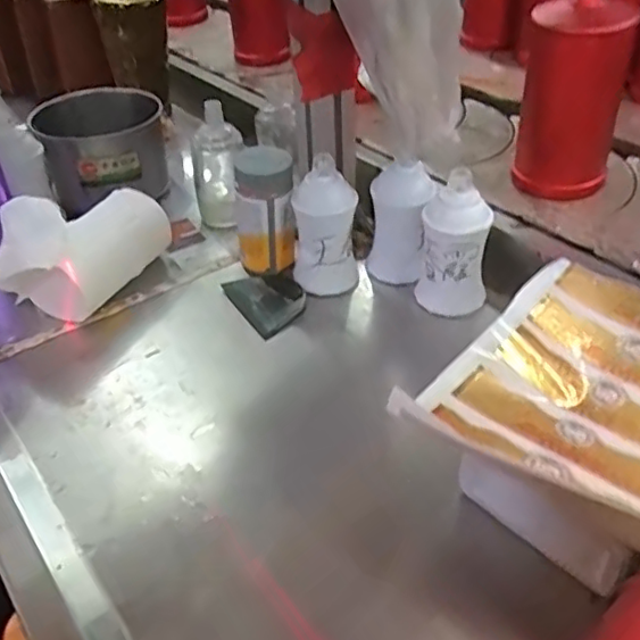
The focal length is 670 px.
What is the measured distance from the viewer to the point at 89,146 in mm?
668

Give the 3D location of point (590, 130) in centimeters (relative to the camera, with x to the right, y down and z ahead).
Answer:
(24.9, -17.5, 62.7)

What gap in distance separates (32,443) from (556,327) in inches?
14.97

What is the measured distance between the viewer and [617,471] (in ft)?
1.23

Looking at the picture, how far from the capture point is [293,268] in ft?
2.05

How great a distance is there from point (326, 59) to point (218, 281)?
21.6cm

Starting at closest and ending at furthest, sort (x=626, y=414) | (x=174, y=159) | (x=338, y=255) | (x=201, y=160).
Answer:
(x=626, y=414), (x=338, y=255), (x=201, y=160), (x=174, y=159)

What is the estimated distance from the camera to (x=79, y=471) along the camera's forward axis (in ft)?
1.49

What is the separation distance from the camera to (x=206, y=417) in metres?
0.49

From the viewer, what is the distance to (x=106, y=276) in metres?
0.61

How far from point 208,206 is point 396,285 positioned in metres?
0.22

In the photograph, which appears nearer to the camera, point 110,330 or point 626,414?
point 626,414

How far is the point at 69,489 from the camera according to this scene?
44.0 centimetres

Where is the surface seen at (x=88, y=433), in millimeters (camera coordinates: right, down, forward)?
(-168, 82, 482)

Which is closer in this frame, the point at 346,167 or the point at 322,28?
the point at 322,28

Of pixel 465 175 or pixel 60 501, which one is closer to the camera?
pixel 60 501

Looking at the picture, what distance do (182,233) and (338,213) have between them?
19.0 cm

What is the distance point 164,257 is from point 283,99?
0.669ft

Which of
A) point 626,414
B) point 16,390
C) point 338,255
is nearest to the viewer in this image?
point 626,414

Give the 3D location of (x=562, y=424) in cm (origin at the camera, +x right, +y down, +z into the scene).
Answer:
(14.4, 6.2, 40.4)

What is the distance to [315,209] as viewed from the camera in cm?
57.4

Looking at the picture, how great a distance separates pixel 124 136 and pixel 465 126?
400 millimetres

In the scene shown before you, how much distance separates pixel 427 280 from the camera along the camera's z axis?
584mm
